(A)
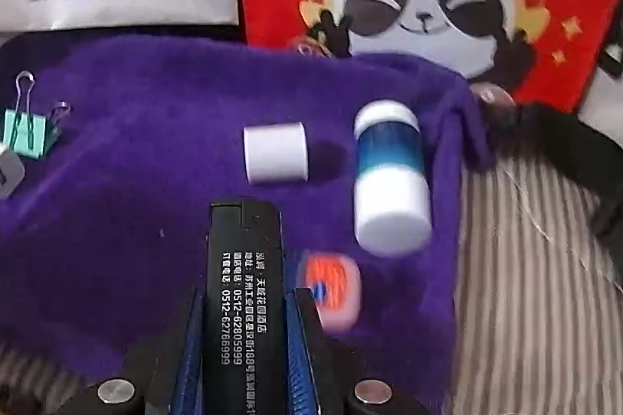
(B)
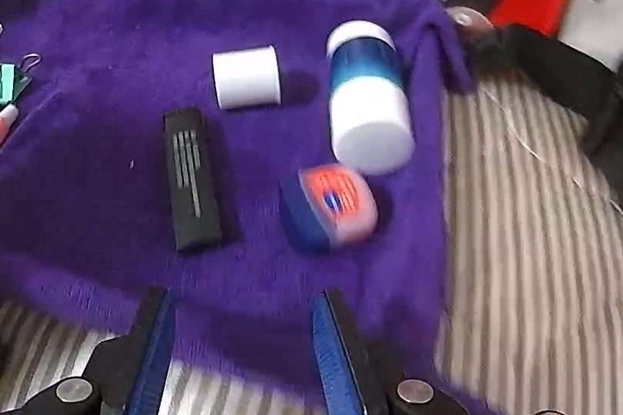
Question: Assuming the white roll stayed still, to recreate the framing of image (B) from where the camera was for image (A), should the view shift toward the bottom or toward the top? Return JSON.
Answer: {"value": "toward the bottom"}

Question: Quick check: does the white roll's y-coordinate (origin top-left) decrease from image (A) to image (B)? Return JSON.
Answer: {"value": "yes"}

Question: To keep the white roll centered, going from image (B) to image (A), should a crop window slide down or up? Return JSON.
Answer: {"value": "down"}

